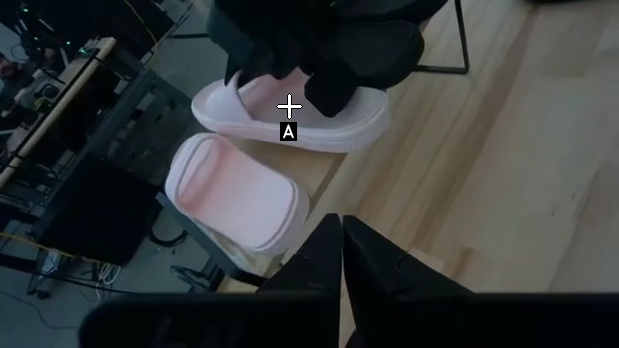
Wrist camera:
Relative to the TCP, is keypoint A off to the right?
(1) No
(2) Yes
1
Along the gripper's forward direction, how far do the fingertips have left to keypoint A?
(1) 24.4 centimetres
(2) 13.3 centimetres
1
